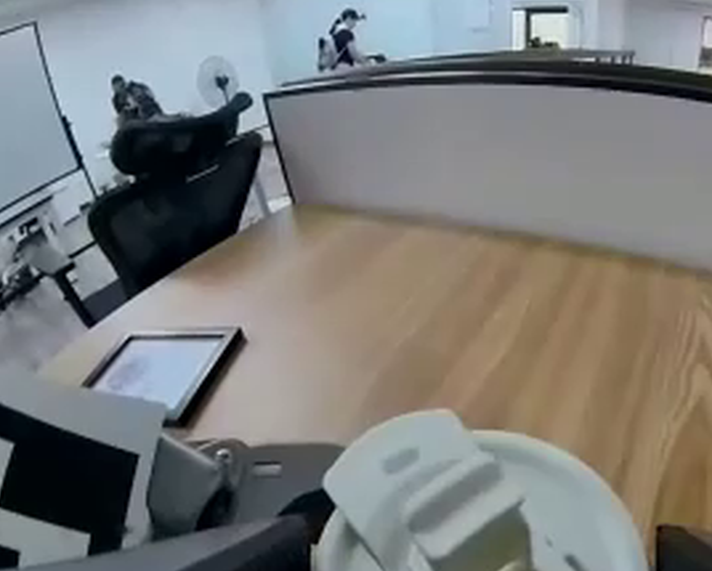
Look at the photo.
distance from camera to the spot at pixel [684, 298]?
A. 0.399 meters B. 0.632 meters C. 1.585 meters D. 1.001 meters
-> A. 0.399 meters
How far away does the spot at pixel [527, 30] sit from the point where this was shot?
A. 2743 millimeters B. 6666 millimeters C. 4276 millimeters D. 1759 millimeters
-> C. 4276 millimeters
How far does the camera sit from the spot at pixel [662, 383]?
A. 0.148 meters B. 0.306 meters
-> B. 0.306 meters
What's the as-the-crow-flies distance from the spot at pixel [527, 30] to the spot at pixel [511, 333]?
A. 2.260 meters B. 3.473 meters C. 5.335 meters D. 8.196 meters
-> C. 5.335 meters
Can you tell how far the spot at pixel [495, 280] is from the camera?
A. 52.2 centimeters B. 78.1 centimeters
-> A. 52.2 centimeters
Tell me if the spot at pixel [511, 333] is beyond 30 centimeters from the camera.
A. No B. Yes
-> B. Yes
